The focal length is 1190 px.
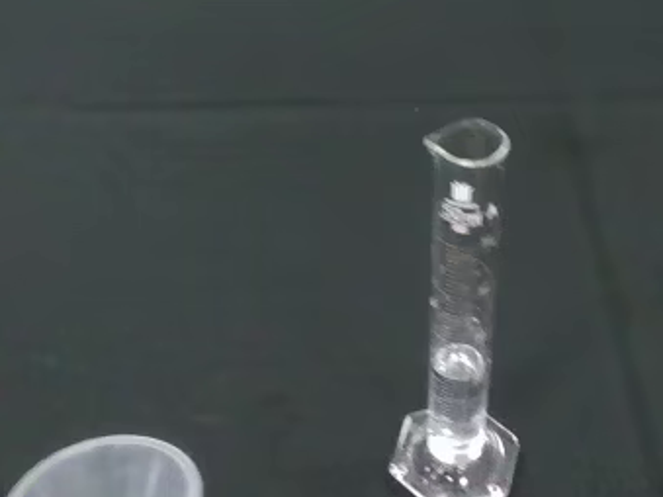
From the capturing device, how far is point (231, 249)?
682 mm

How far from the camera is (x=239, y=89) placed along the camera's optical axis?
790mm

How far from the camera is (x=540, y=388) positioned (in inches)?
23.65

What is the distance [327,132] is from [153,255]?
0.144 meters

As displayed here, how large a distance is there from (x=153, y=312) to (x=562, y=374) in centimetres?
21.8

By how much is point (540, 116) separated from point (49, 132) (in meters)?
0.309

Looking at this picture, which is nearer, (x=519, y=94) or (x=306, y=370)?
(x=306, y=370)

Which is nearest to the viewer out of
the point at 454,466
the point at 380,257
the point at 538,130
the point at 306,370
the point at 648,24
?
the point at 454,466

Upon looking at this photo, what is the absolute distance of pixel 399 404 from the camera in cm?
59.7

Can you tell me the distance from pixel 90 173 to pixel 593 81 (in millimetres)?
329

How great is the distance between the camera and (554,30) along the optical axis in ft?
2.722

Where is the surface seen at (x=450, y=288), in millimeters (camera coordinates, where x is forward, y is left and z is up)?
(480, -48, -16)

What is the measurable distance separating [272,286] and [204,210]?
3.02 inches

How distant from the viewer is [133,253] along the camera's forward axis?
68.2 cm

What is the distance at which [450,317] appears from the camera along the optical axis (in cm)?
49.2

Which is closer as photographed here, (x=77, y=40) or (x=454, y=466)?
(x=454, y=466)

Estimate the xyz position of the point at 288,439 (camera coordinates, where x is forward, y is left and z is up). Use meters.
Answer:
(0.586, 0.020, -0.091)

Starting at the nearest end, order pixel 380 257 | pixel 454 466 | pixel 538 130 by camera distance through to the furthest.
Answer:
1. pixel 454 466
2. pixel 380 257
3. pixel 538 130

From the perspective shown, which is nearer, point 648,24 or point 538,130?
point 538,130

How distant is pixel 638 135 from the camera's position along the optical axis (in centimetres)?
74.1

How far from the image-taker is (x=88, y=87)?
31.37 inches

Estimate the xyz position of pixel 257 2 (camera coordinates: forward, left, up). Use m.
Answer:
(0.865, 0.054, 0.178)

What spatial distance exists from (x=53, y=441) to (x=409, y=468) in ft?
0.558
